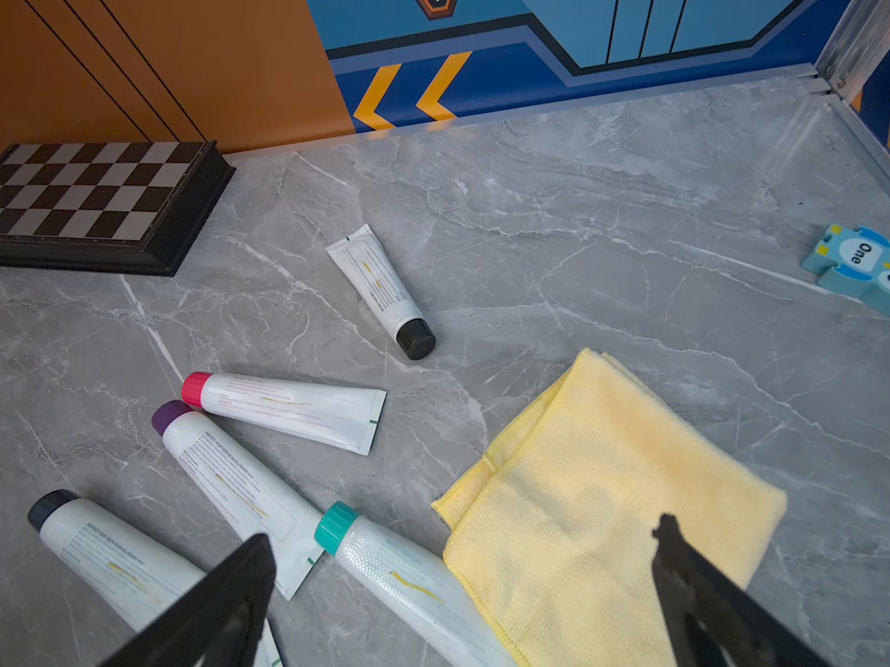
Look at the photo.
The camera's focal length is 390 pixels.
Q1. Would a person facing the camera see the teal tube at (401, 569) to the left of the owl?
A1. no

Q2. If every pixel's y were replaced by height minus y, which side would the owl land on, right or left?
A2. right

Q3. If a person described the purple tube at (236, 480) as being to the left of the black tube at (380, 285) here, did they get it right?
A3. yes

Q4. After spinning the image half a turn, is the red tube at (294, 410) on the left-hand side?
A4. no

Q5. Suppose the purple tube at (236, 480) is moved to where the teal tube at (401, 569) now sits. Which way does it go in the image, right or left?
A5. right

